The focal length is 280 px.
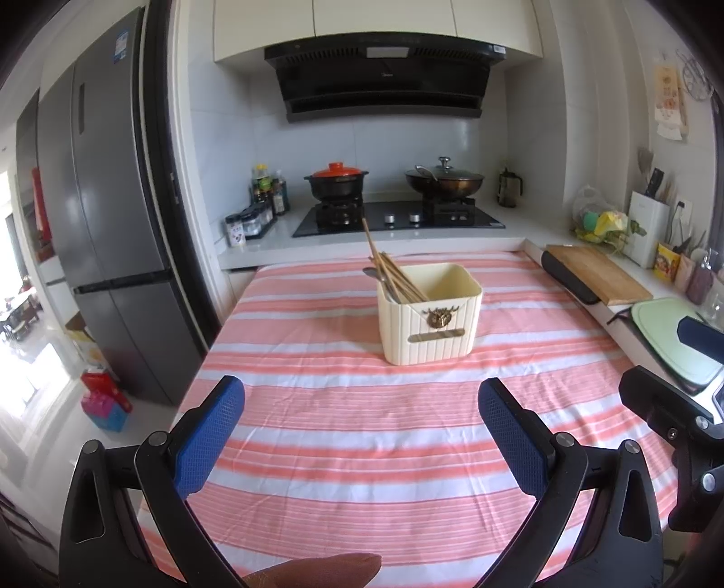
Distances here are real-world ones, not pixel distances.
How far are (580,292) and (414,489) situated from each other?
1.943ft

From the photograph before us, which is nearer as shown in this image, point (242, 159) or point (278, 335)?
point (278, 335)

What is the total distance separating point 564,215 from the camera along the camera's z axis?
0.829 m

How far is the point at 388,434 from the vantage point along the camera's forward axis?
1.153 feet

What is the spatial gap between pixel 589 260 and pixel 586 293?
16.8 centimetres

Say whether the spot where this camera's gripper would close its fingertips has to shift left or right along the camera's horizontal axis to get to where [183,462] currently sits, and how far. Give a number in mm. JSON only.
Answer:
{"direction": "left", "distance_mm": 52}

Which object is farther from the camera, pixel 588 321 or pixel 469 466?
pixel 588 321

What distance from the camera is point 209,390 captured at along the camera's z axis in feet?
1.397

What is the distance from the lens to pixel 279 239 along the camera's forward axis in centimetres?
91.7

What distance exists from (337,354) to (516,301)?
43.2 cm

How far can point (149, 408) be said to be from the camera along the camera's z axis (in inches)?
47.15

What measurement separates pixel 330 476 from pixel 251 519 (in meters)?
0.120

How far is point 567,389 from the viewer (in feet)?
1.178

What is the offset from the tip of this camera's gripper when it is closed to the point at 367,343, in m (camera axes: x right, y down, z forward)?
(0.015, 0.046, 0.387)

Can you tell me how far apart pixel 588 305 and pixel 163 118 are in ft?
4.038

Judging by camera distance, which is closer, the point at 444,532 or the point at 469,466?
the point at 444,532

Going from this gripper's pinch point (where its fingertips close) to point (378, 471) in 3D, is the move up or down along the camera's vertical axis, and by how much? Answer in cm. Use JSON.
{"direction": "down", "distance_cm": 18.2}

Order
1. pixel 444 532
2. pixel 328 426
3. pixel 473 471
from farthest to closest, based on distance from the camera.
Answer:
pixel 328 426
pixel 473 471
pixel 444 532

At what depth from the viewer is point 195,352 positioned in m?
0.971

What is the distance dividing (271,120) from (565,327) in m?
1.402

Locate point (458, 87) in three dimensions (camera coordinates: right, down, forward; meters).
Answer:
(0.423, -0.908, 0.888)

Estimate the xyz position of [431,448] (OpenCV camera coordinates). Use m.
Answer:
(0.094, 0.197, 0.324)

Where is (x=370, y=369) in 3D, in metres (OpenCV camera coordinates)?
(0.018, 0.117, 0.461)

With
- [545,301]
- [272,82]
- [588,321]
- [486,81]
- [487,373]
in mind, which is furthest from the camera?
[272,82]

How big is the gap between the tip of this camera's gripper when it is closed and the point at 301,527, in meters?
0.261

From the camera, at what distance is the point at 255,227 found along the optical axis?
0.934 m

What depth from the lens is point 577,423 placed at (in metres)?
0.300
